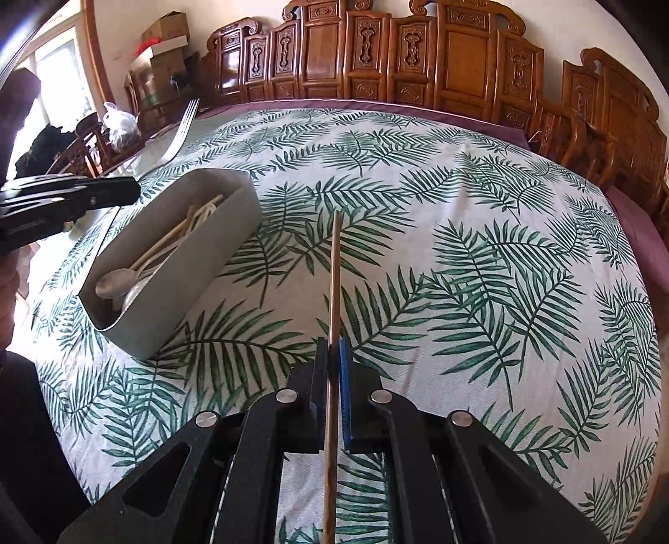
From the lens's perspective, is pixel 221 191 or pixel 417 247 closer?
pixel 417 247

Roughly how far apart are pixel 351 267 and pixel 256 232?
0.362ft

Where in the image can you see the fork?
(182, 130)

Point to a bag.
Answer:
(121,126)

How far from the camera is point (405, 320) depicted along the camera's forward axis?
18.3 cm

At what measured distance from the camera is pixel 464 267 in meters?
0.207

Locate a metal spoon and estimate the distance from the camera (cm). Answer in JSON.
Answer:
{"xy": [115, 281], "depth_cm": 20.0}

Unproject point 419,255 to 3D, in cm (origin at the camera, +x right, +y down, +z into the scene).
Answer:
(7.7, -2.4, 21.9)

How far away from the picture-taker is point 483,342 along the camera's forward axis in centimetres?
16.4

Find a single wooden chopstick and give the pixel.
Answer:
[335,268]

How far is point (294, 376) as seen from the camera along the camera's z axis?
0.304 feet

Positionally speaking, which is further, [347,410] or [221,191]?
[221,191]

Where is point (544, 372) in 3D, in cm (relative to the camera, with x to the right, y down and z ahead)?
(16.2, 6.9, 13.9)

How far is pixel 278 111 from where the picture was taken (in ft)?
1.908

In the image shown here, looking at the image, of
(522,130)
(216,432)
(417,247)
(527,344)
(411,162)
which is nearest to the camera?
(216,432)

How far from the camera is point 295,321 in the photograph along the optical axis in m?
0.191

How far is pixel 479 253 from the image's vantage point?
0.213m

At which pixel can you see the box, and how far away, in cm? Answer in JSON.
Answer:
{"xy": [218, 234], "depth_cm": 21.1}

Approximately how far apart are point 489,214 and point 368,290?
0.180 metres

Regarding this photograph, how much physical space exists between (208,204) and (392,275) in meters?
0.223

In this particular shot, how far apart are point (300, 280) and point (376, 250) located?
0.239 ft

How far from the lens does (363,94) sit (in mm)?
991
